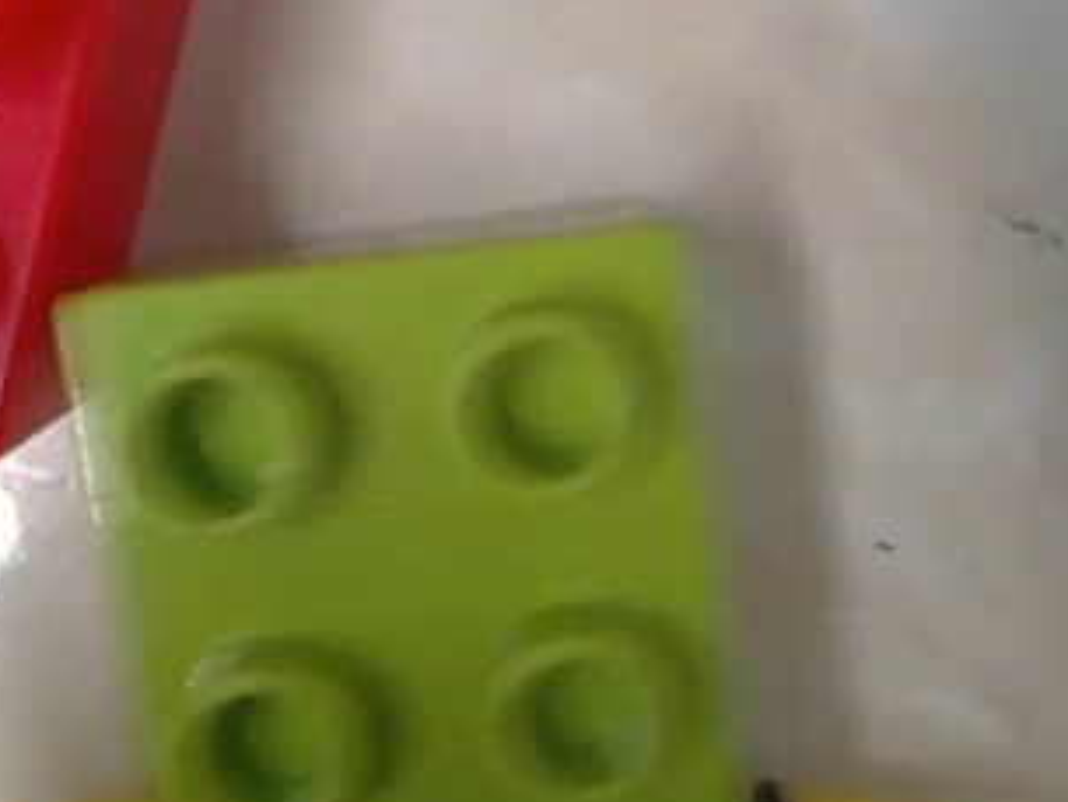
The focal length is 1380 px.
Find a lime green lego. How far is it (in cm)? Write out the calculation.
Pixel: (397, 488)
Edges: (154, 757), (721, 687)
Size in the image = √((721 − 154)² + (757 − 687)²) = 571 px
Real size ≈ 3.0 cm
Depth = focal length × real size / size in the image = 1380 × 3.0 / 571 = 7.3 cm
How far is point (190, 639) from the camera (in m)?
0.07
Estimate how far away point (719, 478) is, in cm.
9.0
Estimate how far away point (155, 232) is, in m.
0.09
